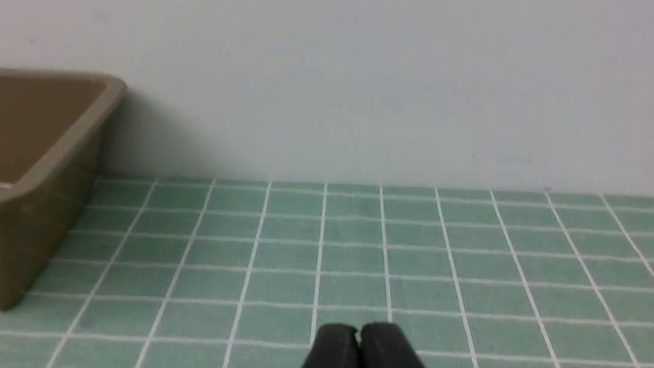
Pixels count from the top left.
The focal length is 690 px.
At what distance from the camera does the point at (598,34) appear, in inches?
Depth: 21.6 inches.
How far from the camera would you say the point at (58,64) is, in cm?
About 57.0 centimeters.
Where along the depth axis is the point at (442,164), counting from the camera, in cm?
Somewhere near 60.6 centimeters.
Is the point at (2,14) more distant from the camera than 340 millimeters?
yes
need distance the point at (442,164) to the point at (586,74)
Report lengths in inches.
Approximately 5.4 inches.
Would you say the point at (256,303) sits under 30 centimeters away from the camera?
no
